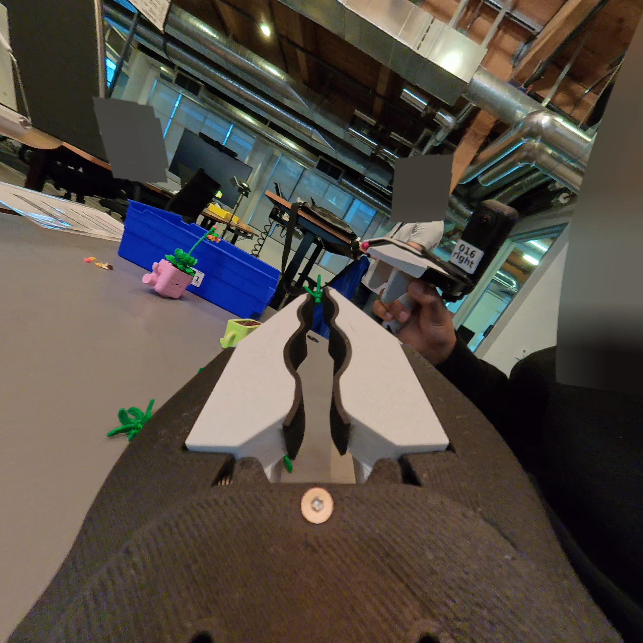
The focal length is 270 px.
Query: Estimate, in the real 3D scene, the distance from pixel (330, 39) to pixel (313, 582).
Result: 477.5 cm
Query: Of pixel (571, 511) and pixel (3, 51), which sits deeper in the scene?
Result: pixel (3, 51)
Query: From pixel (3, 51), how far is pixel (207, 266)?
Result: 32.1 cm
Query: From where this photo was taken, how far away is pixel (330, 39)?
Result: 329.6 cm
